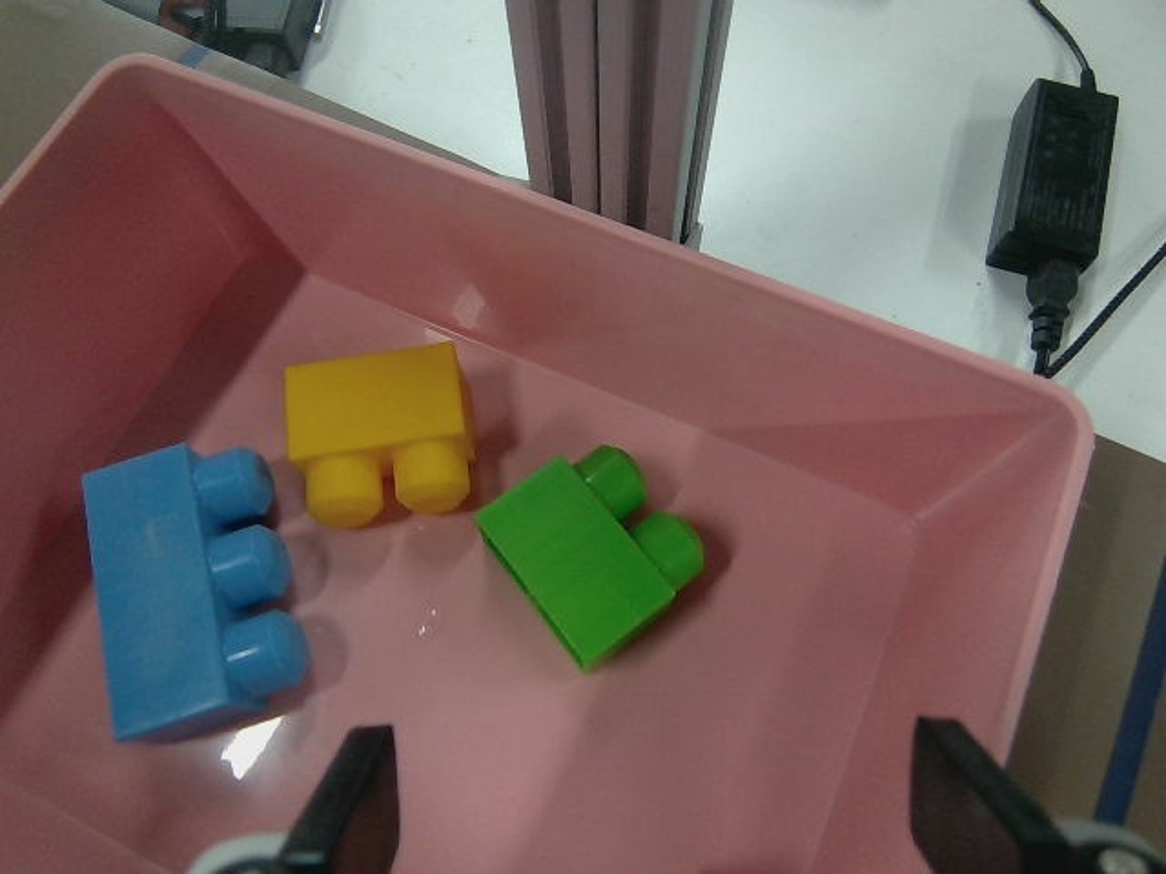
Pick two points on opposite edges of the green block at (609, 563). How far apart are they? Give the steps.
Physical size ~ 6.4 cm
Edges: (540, 470), (651, 618)
Size in pixels = sqrt((651 - 540)**2 + (618 - 470)**2) = 185 px
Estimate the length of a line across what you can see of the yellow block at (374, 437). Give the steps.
Physical size ~ 6.5 cm
Edges: (288, 451), (469, 423)
Size in pixels = sqrt((469 - 288)**2 + (451 - 423)**2) = 183 px
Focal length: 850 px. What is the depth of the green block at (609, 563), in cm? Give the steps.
Distance from the camera = focal length * physical size / size in pixels = 850 * 6.4 / 185 = 29.4 cm
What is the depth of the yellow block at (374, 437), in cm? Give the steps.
Distance from the camera = focal length * physical size / size in pixels = 850 * 6.5 / 183 = 30.2 cm
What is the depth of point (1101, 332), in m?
0.431
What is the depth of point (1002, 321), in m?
0.440
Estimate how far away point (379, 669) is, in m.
0.305
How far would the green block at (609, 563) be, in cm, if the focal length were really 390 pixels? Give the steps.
Distance from the camera = focal length * physical size / size in pixels = 390 * 6.4 / 185 = 13.5 cm
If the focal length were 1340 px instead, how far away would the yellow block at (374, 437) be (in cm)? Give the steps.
Distance from the camera = focal length * physical size / size in pixels = 1340 * 6.5 / 183 = 47.6 cm
